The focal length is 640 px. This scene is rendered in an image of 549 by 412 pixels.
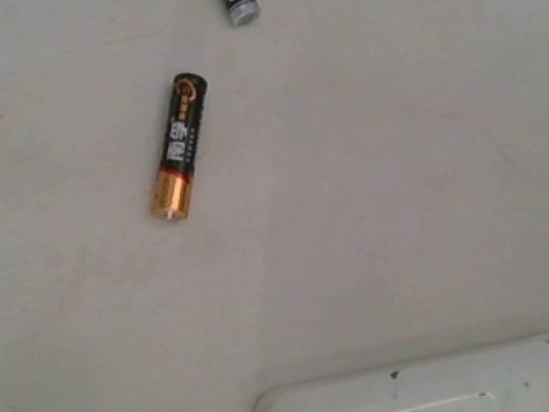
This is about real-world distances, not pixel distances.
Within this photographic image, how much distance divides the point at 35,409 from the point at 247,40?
12.8 cm

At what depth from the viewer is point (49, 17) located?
18.9cm

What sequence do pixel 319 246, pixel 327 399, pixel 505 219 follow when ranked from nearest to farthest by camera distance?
pixel 327 399 < pixel 319 246 < pixel 505 219

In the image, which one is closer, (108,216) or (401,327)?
(108,216)

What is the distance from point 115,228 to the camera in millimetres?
180

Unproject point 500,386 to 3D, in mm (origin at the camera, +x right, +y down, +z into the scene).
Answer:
(66, 53, 189)

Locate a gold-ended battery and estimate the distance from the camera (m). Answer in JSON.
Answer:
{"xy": [178, 146], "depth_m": 0.184}

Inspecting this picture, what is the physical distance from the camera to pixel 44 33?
0.187m

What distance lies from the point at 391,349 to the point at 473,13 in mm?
132

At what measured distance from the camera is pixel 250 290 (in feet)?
0.620

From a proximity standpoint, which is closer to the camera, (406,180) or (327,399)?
(327,399)

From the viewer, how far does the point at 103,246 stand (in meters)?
0.178

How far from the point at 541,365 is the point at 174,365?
0.365 ft

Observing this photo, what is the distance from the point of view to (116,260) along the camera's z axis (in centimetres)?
17.8

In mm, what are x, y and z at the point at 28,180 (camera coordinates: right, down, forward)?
(-68, -7, 175)

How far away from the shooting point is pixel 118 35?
19.5 centimetres

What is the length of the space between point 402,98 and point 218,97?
6.6 centimetres

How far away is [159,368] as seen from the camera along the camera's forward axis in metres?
0.174
